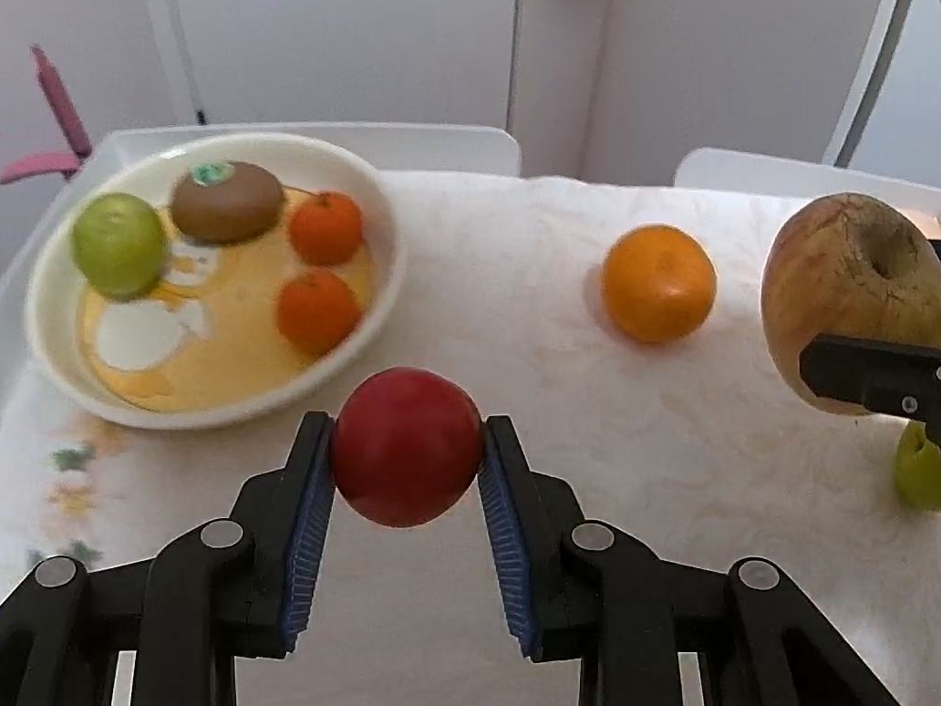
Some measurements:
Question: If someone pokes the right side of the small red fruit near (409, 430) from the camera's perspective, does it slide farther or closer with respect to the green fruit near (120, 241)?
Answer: closer

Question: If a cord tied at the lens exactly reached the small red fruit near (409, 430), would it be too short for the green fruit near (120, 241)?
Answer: yes

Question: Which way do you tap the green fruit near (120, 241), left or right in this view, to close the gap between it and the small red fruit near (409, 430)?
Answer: right

